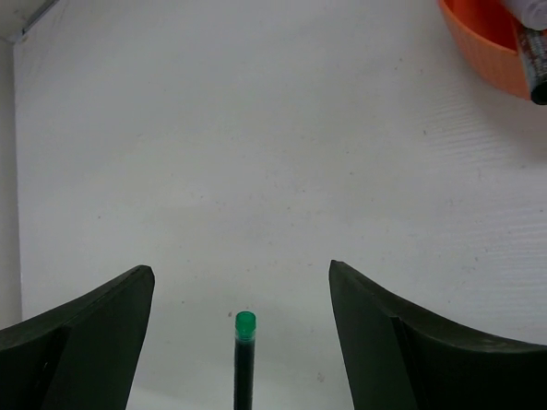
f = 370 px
the dark-tipped pen located at [530, 56] lateral position vs fingertips (m): right by 0.107
forward gripper travel left to the dark-tipped pen located at [530, 56] (m): 0.050
